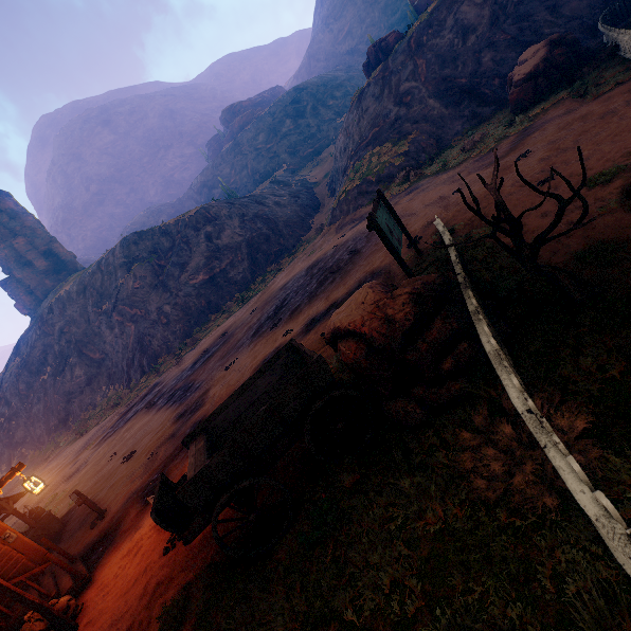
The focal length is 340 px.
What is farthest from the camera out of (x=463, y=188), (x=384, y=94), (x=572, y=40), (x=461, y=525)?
(x=384, y=94)

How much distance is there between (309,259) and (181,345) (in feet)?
49.1

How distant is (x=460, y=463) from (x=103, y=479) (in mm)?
15371

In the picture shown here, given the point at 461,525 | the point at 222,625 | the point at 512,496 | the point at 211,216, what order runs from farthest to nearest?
the point at 211,216, the point at 222,625, the point at 461,525, the point at 512,496

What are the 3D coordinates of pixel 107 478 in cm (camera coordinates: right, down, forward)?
(-830, 648, 1372)

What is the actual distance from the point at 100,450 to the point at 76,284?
34.0m

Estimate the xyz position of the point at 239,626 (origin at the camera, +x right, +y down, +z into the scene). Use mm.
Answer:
(-939, 3875, 4264)

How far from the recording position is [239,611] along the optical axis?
4.37 metres

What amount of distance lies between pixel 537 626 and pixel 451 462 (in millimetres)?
1674

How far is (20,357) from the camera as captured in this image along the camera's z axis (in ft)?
150

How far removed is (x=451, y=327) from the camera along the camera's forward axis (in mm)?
4789

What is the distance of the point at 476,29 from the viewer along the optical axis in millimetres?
22841

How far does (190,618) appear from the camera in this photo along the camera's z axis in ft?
16.3

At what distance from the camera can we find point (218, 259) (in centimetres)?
3393

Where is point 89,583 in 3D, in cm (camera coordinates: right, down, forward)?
(-514, 611, 783)

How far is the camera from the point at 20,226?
54.3 m

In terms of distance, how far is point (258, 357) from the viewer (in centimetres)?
1273

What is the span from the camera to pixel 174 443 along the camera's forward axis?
11.8m

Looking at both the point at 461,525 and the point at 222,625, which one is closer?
the point at 461,525

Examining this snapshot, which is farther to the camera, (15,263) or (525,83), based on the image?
(15,263)

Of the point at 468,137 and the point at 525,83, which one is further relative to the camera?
the point at 468,137

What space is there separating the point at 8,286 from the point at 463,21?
6816cm

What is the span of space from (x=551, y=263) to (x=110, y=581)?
1085cm
